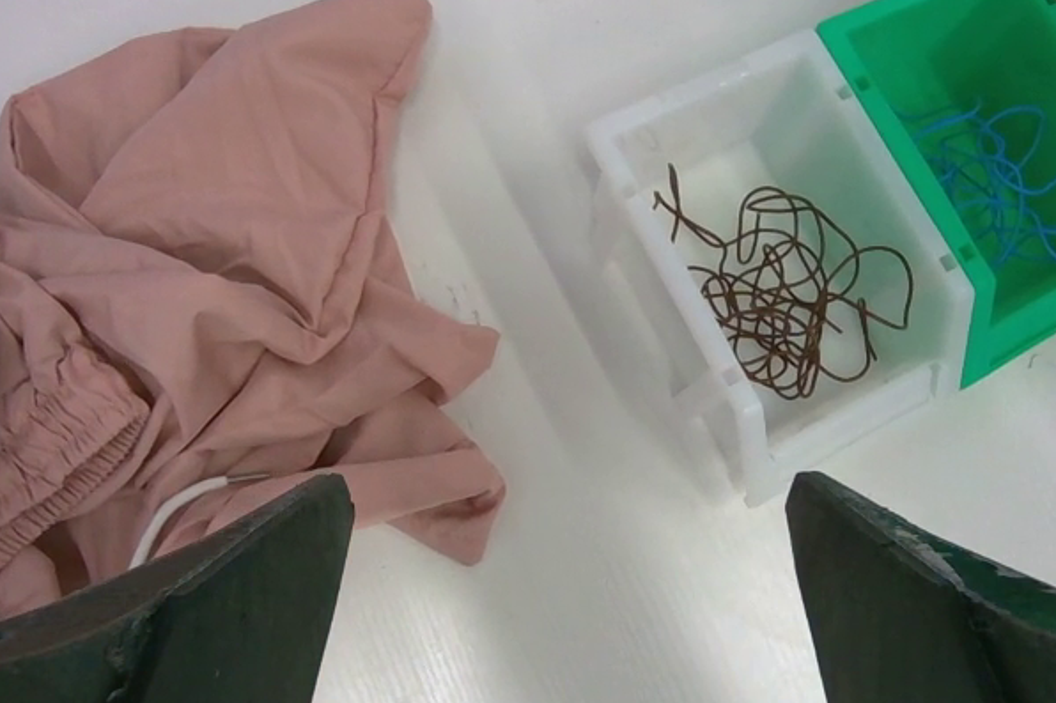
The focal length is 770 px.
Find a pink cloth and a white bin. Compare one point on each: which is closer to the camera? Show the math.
Pink cloth: at (130, 333), depth ≈ 28.4 cm
White bin: at (755, 126), depth ≈ 39.7 cm
Depths: 28.4 < 39.7
Closer to the camera: pink cloth
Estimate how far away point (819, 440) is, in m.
0.35
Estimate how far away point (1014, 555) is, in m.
0.39
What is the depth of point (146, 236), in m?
0.34
